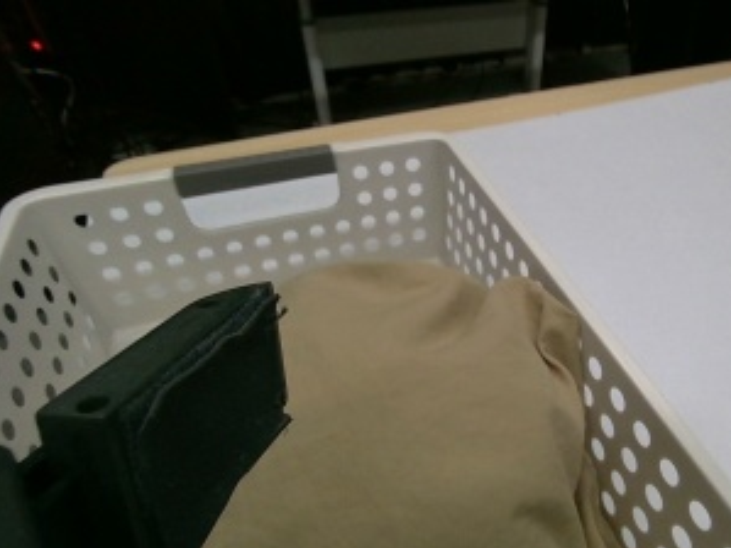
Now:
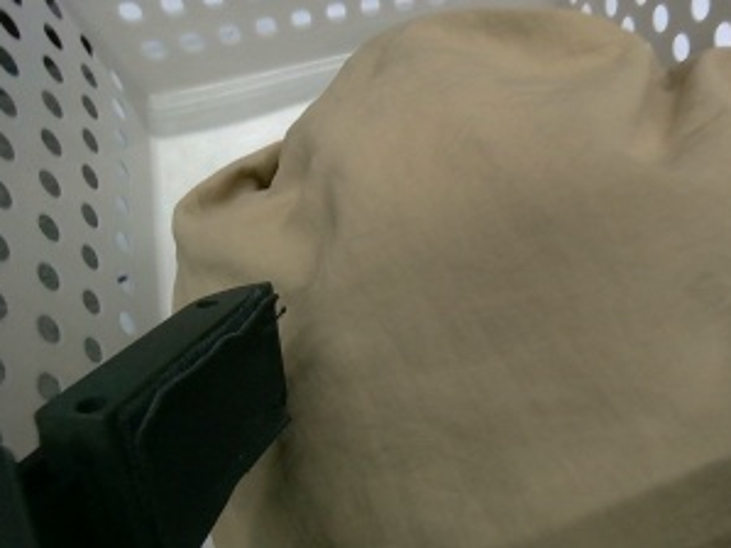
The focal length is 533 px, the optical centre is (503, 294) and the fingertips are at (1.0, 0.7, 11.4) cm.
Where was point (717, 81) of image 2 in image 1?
[498, 299]
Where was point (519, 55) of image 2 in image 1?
[372, 289]
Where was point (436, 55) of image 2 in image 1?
[313, 291]
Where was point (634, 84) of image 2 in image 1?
[434, 304]
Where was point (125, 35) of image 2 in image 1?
[104, 289]
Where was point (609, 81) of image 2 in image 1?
[422, 304]
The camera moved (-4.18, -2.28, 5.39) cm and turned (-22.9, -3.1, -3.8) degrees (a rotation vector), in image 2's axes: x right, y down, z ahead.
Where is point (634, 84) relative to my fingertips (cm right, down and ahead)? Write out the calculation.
Match in image 1: (434, 304)
Lens distortion: small
Without the rotation = (434, 304) rotated by (22.9, 3.1, 3.8) degrees = (466, 77)
Disparity in x = 466 − 634 = -168 px
Pixels from centre = 466 − 503 = -37 px
Depth = (focal length × move right − pixels from centre × move ahead) / disparity = (533 × (-4.18) − (-37) × 5.39) / (-168) = (-2227.94 − (-199.43)) / (-168) = -2028.51 / (-168) = 12.1 cm
Right of the camera = (x − centre x) × depth / focal length = (634 − 503) × 12.1 / 533 = 3.0 cm
Down from the camera = (y − centre y) × depth / focal length = (84 − 294) × 12.1 / 533 = -4.8 cm
Offset = (right, down, depth) − fingertips = (3.0, -4.8, 12.1) − (1.0, 0.7, 11.4) = (2.0, -5.5, 0.7) cm
Between the fingers? no
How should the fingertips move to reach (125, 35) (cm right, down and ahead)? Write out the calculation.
Match in image 1: (104, 289)
Lens distortion: small
Without the rotation = (104, 289) rotated by (22.9, 3.1, 3.8) degrees = (120, 39)
Disparity in x = 120 − 125 = -5 px, too small to triangulate
Estimated depth ≈ 20.2 cm
Right of the camera ≈ -14.5 cm
Down from the camera ≈ -9.9 cm
Offset = (right, down, depth) − fingertips = (-14.5, -9.9, 20.2) − (1.0, 0.7, 11.4) = (-15.5, -10.6, 8.8) cm
Between the fingers? no
